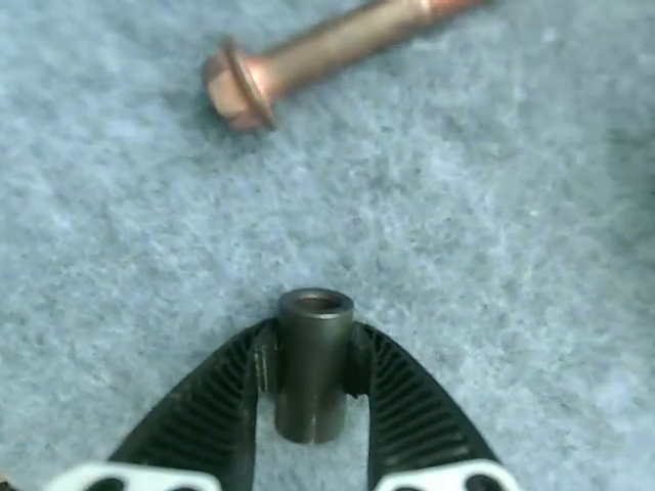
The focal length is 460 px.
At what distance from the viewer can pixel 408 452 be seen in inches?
3.19

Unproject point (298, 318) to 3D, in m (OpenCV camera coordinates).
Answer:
(-0.009, 0.016, 0.104)

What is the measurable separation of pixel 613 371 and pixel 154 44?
136 millimetres

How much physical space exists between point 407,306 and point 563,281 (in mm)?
38

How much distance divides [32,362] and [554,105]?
5.73 inches

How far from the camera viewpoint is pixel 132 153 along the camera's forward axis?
0.108 metres

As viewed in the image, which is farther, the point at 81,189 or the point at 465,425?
the point at 81,189

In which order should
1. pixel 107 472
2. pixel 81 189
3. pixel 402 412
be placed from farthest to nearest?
pixel 81 189 > pixel 402 412 > pixel 107 472

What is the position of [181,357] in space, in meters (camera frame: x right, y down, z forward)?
(-0.042, 0.029, 0.122)

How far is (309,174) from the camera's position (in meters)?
0.108

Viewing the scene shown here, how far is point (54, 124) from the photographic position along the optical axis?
0.107m

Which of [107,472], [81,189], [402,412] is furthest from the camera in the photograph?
[81,189]

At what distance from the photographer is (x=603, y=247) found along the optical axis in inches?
4.34

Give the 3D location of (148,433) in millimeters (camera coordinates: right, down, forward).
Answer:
(-33, 33, 81)

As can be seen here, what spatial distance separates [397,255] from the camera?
0.369 feet

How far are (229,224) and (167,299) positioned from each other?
0.026m

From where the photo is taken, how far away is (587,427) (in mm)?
124

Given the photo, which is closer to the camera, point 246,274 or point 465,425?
point 465,425

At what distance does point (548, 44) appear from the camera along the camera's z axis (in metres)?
0.099

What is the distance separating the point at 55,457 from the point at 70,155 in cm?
8.7

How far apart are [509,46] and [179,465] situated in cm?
10.3

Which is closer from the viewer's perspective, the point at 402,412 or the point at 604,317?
the point at 402,412

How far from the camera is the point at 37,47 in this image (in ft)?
0.335
